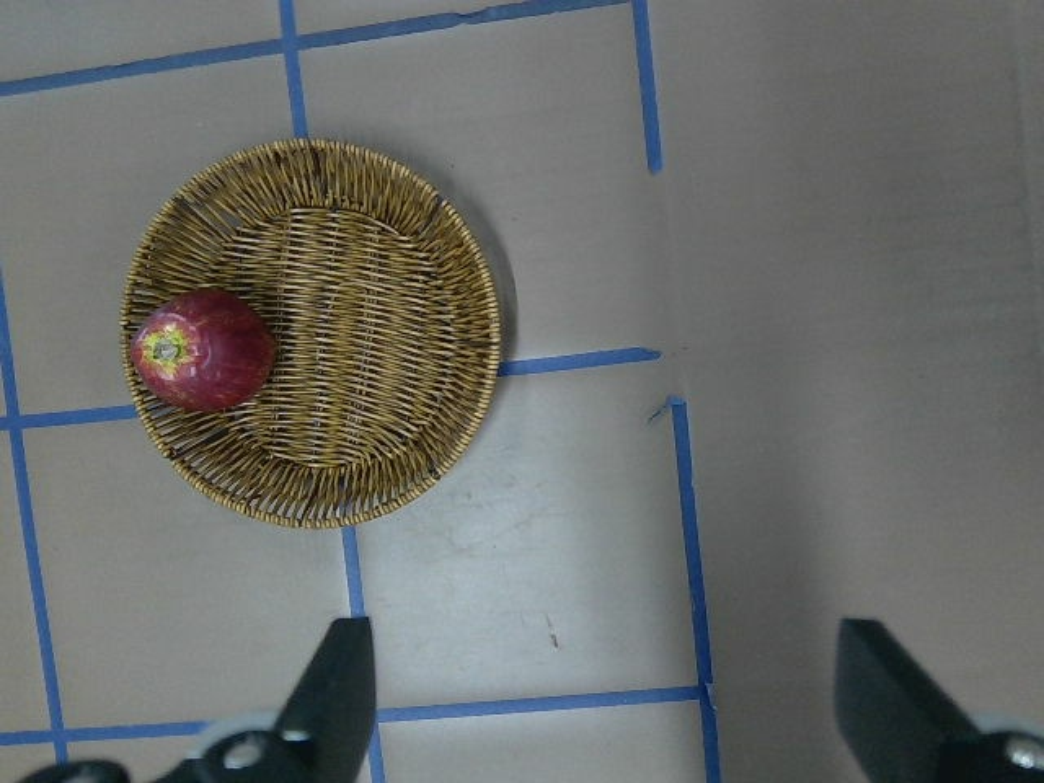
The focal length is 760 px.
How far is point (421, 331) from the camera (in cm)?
51.8
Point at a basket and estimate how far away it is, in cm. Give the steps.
Location: (364, 273)
Edge pixels: (310, 141), (310, 527)
Size in the image = 527 − 141 = 386 px
Real size ≈ 25.0 cm
Distance from the camera = focal length × real size / size in the image = 760 × 25.0 / 386 = 49.2 cm
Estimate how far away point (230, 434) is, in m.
0.52
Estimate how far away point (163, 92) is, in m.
0.53
